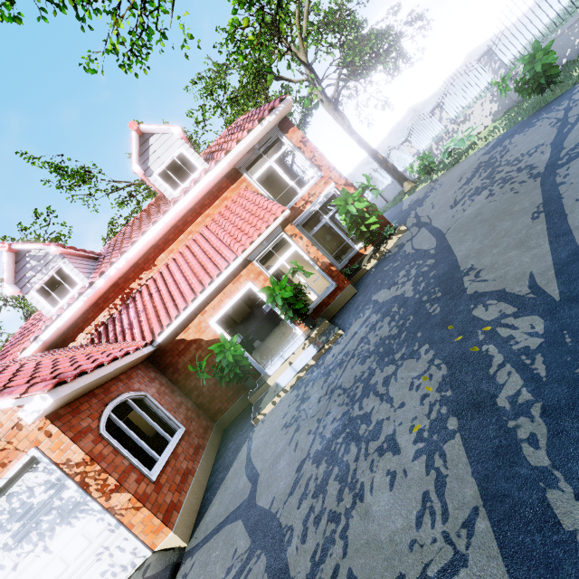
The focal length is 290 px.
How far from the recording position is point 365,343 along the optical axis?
214 inches

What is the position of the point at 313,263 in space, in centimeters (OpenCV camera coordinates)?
(74, -79, 889)

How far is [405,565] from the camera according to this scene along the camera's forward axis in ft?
6.51

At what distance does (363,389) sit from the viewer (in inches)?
166

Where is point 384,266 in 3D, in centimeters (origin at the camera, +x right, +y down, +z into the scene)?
(289, -70, 876)

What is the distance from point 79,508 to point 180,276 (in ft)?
20.3

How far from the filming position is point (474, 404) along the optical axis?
2545 mm

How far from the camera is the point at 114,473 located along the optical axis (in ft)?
15.6

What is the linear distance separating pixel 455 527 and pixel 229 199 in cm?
1067

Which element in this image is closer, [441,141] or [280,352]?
[280,352]

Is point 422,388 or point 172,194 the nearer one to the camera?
point 422,388

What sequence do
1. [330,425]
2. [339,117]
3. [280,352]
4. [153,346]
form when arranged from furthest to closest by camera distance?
[339,117]
[280,352]
[153,346]
[330,425]

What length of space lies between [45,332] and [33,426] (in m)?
6.58

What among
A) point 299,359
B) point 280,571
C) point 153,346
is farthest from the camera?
point 153,346

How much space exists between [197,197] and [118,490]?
28.7 ft

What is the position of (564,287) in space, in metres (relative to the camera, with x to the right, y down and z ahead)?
(2.63, -0.02, 2.77)

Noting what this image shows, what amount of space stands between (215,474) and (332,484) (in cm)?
422

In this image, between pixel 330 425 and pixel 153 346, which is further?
pixel 153 346

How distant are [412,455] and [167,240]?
10274mm

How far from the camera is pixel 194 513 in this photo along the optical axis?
17.7ft

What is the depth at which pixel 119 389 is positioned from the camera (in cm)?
652

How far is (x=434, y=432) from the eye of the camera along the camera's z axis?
2.65m

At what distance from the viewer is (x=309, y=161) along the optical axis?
433 inches
